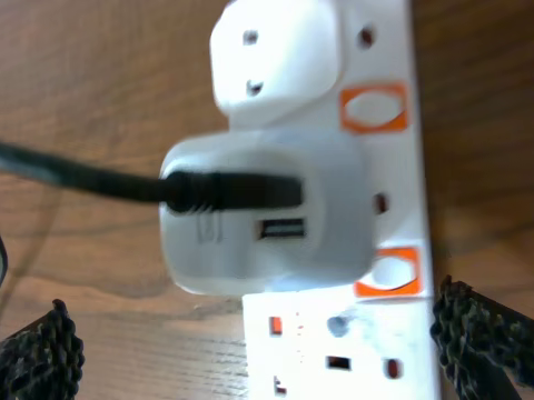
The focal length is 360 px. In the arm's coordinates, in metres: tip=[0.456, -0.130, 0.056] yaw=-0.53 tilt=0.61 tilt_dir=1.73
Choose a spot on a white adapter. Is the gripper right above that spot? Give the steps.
White adapter: pixel (240, 251)
Going straight down, the gripper lands at: (286, 298)
Gap right in the picture ≈ -0.003 m
Gap up in the picture ≈ 0.020 m
Picture right, in the arm's axes = (cos(yaw), sin(yaw)) = (cos(-0.53), sin(-0.53)) = (0.863, -0.506)
Picture up, in the arm's axes = (-sin(yaw), cos(yaw)) = (0.506, 0.863)
Move = gap right × picture right + gap up × picture up = -0.003 × (0.863, -0.506) + 0.020 × (0.506, 0.863) = (0.008, 0.019) m
Goal = tip + move = (0.456, -0.130) + (0.008, 0.019) = (0.464, -0.111) m
Length of the move = √(0.008² + 0.019²) = 0.021 m
Lined up (within 0.02 m)? 0.021 ≥ 0.02, so no
